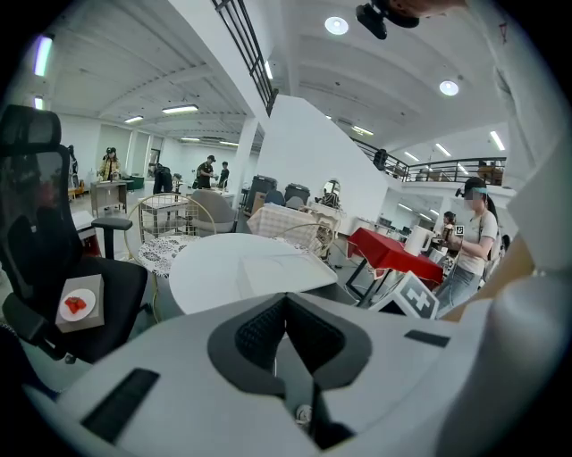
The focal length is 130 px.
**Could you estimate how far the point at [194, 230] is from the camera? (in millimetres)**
Approx. 1160 millimetres

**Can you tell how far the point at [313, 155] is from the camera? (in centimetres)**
Approx. 342.4 centimetres

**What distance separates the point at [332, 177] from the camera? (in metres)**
Approx. 3.545 metres

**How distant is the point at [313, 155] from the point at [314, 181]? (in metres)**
Approx. 0.727 metres

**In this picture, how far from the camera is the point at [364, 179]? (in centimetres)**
Approx. 349.9 centimetres

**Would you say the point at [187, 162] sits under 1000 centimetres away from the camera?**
Yes

